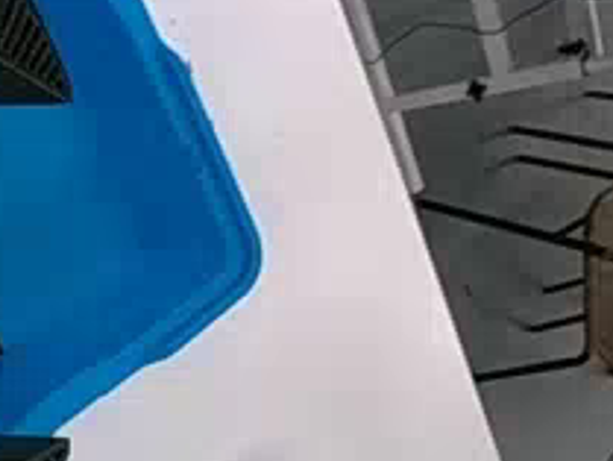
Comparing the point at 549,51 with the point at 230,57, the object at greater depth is the point at 549,51.
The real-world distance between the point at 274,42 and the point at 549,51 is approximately 186.5 cm.
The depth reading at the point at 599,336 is 146.4 cm.
